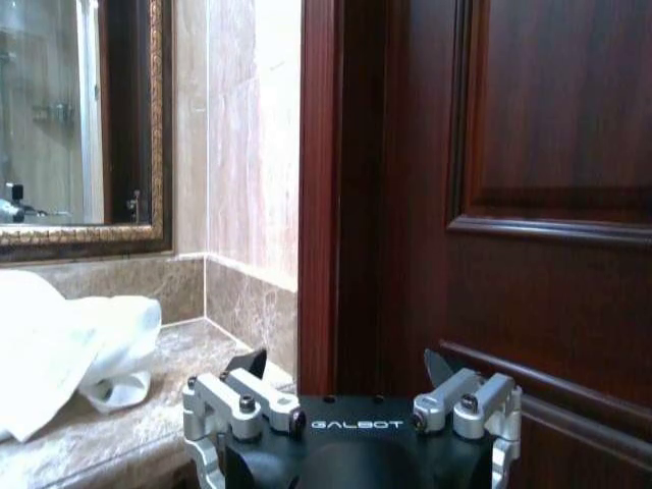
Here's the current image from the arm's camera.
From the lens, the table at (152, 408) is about 48 cm away.
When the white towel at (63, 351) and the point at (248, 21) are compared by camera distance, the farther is the point at (248, 21).
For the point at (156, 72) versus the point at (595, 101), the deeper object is the point at (156, 72).
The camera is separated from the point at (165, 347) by 65 cm.
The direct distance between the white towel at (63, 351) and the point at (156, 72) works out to 47 cm.
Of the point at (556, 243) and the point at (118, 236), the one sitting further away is the point at (118, 236).
